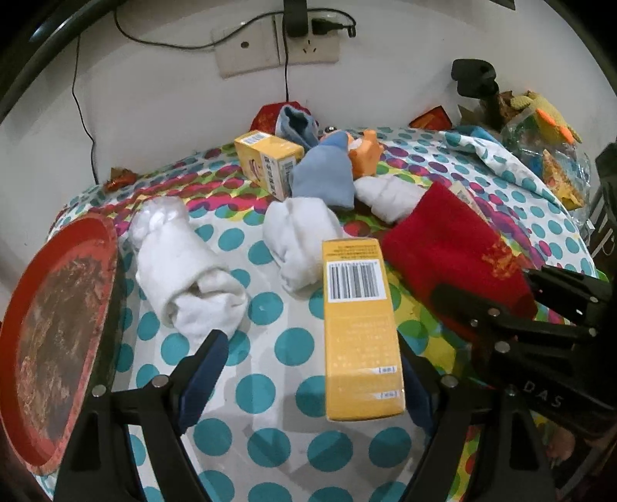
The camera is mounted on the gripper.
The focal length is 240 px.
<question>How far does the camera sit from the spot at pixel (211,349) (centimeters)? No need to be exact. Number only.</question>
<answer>9</answer>
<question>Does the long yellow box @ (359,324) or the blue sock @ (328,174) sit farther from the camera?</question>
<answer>blue sock</answer>
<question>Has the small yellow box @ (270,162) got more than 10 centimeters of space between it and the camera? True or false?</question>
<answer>true</answer>
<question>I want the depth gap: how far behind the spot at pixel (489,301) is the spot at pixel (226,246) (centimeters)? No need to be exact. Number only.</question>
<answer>10</answer>
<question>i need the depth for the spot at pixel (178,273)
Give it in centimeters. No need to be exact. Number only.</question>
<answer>12</answer>
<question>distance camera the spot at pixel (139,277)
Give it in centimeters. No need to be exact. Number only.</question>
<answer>13</answer>
